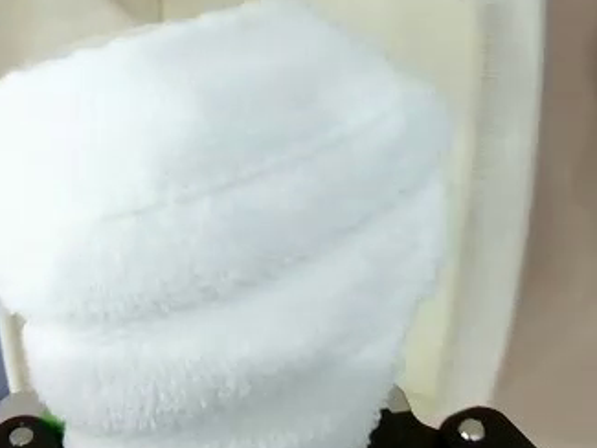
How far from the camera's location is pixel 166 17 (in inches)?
14.29

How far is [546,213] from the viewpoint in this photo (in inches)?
12.45

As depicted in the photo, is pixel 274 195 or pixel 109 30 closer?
pixel 274 195

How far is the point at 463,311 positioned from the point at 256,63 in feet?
0.465

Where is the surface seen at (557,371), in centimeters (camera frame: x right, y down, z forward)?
(14.1, 8.1, 33.7)

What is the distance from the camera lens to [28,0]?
27.7cm

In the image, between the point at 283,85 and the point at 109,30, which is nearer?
the point at 283,85

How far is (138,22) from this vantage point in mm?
344

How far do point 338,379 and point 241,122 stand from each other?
0.133 ft

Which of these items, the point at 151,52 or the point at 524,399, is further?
the point at 524,399

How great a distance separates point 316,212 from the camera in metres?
0.087

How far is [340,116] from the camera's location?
0.088 meters

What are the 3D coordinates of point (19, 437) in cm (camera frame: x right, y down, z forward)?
(-4.3, 3.5, 9.6)

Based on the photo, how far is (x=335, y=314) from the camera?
0.301 ft

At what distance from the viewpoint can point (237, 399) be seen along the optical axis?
0.291 feet
